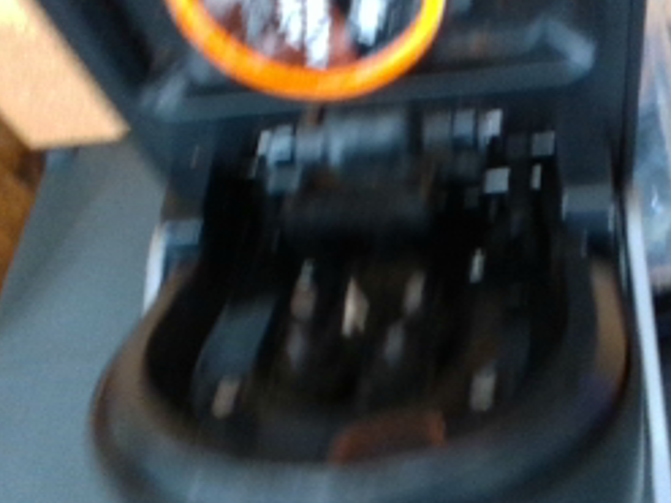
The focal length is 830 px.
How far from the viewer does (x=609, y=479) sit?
0.436 ft

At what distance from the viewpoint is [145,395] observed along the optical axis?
0.15 meters

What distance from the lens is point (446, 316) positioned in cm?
16.6

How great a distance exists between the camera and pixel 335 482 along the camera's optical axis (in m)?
0.13

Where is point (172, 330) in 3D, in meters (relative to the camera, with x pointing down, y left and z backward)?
(0.016, 0.034, -0.175)

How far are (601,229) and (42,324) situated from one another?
1.523ft

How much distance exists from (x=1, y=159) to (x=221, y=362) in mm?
509

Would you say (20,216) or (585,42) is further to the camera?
(20,216)

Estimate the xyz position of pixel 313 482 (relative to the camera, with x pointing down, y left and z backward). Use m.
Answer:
(0.035, 0.003, -0.127)

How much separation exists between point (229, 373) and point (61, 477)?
360mm

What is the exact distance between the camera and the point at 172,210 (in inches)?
8.12

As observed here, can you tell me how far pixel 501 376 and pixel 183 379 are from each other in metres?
0.06

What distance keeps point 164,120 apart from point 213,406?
0.07 metres

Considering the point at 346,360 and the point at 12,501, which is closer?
the point at 346,360

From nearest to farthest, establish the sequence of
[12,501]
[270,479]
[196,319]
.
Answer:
[270,479], [196,319], [12,501]

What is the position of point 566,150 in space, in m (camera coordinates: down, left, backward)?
(-0.023, -0.052, -0.185)

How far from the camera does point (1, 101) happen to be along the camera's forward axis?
61.6cm

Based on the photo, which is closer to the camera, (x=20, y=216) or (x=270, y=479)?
(x=270, y=479)

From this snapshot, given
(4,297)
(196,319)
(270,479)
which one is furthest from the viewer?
(4,297)

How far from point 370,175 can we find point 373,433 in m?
0.07

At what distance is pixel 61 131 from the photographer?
0.64 m

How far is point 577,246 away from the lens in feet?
0.57

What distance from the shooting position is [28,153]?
652 millimetres
